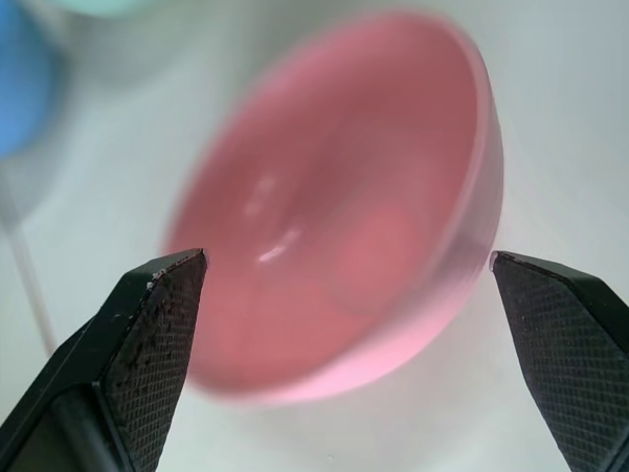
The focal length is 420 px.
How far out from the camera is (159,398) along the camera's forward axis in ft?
0.232

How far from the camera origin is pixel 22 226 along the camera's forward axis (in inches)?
10.40

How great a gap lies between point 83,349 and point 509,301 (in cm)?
8.6

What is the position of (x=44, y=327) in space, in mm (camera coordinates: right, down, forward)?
(-159, 54, 239)

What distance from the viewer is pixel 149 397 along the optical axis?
67 millimetres

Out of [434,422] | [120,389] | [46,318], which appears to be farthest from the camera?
[46,318]

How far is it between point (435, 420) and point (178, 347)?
0.099 m

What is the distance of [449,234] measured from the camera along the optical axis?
0.100 metres

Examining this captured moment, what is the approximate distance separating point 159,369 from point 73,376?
17 mm

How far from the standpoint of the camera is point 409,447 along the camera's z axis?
14.3 cm

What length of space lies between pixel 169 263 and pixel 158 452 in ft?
0.113

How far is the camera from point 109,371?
5.7 cm

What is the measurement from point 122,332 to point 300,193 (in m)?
0.121

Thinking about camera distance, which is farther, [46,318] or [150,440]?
[46,318]

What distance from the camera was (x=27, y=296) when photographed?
24.9cm

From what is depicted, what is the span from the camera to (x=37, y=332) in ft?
0.790

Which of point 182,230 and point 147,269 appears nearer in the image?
point 147,269

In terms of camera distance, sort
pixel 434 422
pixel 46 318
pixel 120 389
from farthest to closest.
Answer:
pixel 46 318 → pixel 434 422 → pixel 120 389

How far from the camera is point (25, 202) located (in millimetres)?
267

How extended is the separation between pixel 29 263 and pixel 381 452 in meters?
0.238

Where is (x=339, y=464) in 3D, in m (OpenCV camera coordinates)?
(0.009, 0.084, 0.151)

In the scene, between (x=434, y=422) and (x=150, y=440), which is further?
(x=434, y=422)

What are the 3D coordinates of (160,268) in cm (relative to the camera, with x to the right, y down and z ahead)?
(-2.9, 0.6, 7.8)
